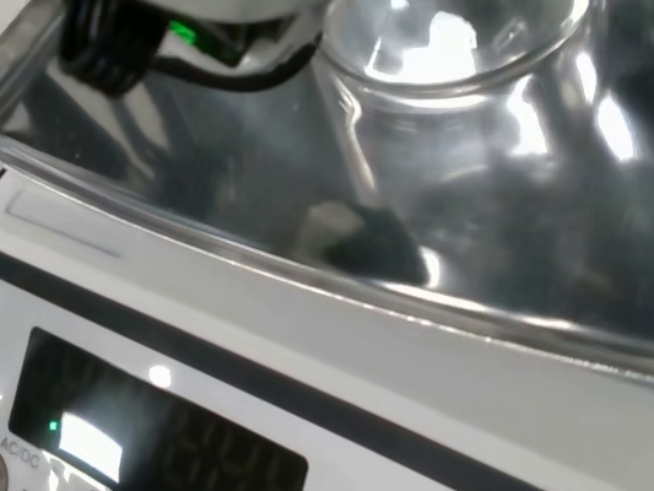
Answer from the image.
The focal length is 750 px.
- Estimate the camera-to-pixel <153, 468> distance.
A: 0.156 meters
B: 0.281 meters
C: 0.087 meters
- A
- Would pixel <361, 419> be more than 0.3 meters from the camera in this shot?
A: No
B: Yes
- A
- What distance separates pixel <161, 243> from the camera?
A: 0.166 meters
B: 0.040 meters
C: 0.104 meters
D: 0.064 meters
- A
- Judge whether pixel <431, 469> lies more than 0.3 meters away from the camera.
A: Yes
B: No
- B
